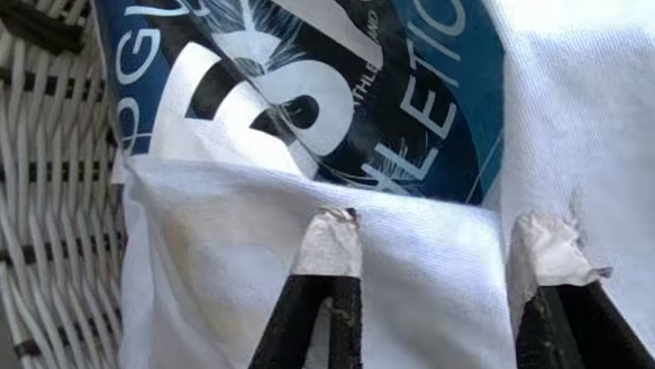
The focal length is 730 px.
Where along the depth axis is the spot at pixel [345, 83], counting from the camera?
0.228 m
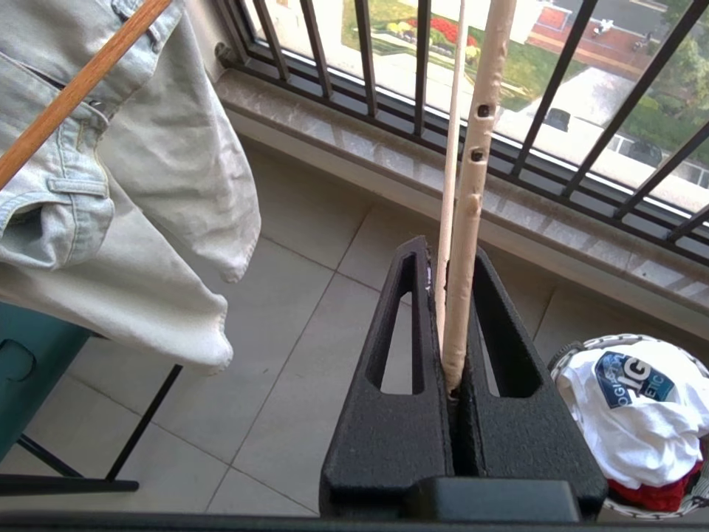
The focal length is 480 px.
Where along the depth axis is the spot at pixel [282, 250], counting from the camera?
1.505 m
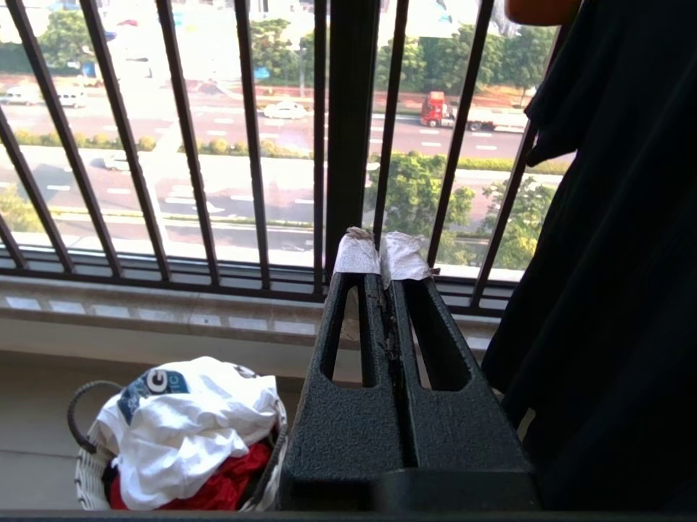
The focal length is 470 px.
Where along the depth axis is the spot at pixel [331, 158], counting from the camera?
0.962 m
